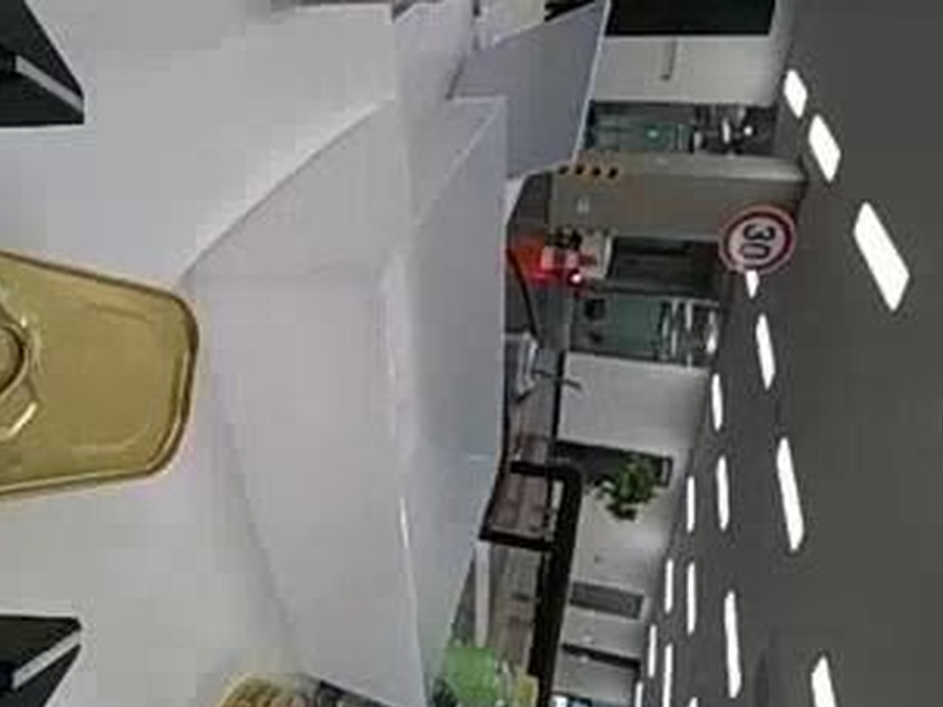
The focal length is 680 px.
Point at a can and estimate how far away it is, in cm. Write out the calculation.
Pixel: (35, 378)
Opposite edges: (12, 494), (43, 262)
Size in the image = √((43 − 12)² + (494 − 262)²) = 234 px
Actual size ≈ 5.4 cm
Depth = focal length × actual size / size in the image = 680 × 5.4 / 234 = 15.7 cm
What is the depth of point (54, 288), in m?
0.159
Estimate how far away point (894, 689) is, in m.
3.494
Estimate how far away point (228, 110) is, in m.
0.300
